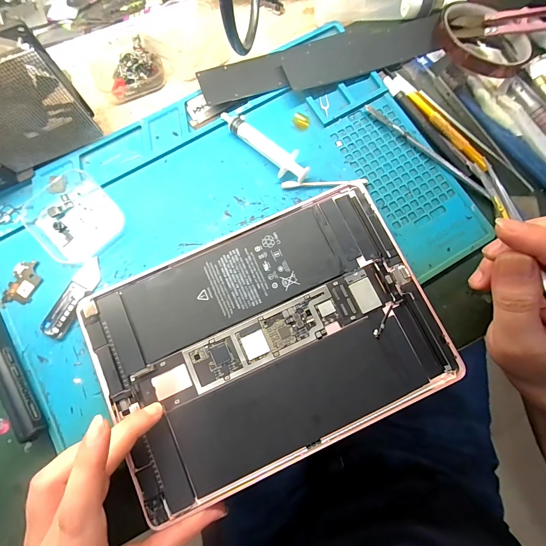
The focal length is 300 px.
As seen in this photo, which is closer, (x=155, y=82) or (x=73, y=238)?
(x=73, y=238)

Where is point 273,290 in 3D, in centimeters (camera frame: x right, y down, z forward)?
(0.0, 1.4, 23.5)

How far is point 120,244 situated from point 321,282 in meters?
0.169

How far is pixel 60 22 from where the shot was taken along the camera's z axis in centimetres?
28.9

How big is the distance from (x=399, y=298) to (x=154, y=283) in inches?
7.65

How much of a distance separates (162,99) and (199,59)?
0.164 ft

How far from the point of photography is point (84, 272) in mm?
242

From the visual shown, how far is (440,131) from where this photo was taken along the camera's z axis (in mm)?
261

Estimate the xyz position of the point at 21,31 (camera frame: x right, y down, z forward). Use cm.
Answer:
(-16.2, -15.6, 19.1)

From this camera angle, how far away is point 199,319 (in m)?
0.233

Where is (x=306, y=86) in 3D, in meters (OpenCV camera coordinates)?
(0.029, -0.165, 0.261)

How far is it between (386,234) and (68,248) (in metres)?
0.261

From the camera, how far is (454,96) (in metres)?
0.263

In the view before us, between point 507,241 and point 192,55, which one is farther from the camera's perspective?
point 192,55

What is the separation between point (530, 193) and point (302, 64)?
22.3 centimetres

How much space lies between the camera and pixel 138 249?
0.807 ft

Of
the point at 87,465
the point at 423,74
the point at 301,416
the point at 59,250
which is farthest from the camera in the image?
the point at 423,74

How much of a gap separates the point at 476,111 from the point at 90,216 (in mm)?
347

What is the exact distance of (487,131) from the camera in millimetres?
259

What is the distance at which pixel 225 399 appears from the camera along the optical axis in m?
0.223

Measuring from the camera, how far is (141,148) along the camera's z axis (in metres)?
0.260

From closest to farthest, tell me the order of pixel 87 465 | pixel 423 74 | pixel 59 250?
1. pixel 87 465
2. pixel 59 250
3. pixel 423 74

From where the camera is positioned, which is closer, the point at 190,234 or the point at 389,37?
the point at 190,234
